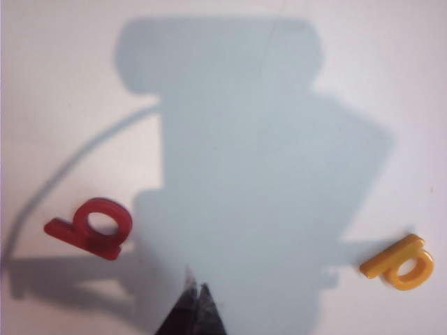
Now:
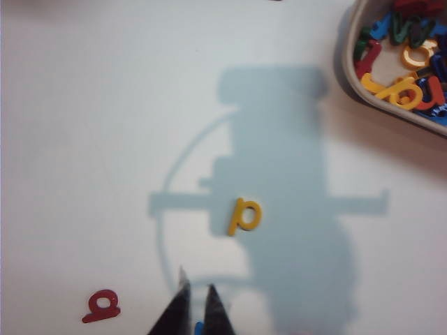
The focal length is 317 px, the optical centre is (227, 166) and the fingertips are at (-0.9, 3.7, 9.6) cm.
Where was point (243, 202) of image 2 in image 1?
[419, 249]
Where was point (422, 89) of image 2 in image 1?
out of view
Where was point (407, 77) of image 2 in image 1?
out of view
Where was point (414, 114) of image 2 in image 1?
out of view
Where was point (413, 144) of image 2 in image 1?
out of view
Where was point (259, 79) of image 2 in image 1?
out of view
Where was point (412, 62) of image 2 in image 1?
out of view
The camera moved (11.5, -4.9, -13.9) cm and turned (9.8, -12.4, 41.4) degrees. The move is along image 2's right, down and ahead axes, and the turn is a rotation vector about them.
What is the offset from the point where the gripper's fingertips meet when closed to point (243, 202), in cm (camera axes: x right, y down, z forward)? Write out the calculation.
Same point in image 1: (419, 249)
Lens distortion: small
Without the rotation = (419, 249) rotated by (-9.8, 12.4, -41.4) degrees = (560, 115)
Shift in x = 560 − 243 = 317 px
Pixels from centre = 560 − 227 = 333 px
Depth = (focal length × move right − pixels from centre × move ahead) ÷ shift = (317 × 11.5 − 333 × (-13.9)) ÷ 317 = (3645.5 − (-4628.7)) ÷ 317 = 8274.2 ÷ 317 = 26.1 cm
Right of the camera = (x − centre x) × depth ÷ focal length = (243 − 227) × 26.1 ÷ 317 = 1.3 cm
Down from the camera = (y − centre y) × depth ÷ focal length = (202 − 166) × 26.1 ÷ 317 = 3.0 cm
Offset = (right, down, depth) − fingertips = (1.3, 3.0, 26.1) − (-0.9, 3.7, 9.6) = (2.2, -0.7, 16.5) cm
If I closed now, would that point be between the fingertips? no
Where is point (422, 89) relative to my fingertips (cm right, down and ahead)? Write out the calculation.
Same point in image 1: out of view, so can't triangulate
Depth by eye ≈ 24.4 cm
Right of the camera = (x − centre x) × depth ÷ focal length = (422 − 227) × 24.4 ÷ 317 = 15.0 cm
Down from the camera = (y − centre y) × depth ÷ focal length = (89 − 166) × 24.4 ÷ 317 = -5.9 cm
Offset = (right, down, depth) − fingertips = (15.0, -5.9, 24.4) − (-0.9, 3.7, 9.6) = (15.9, -9.6, 14.8) cm
If I closed now, would that point be between the fingertips? no
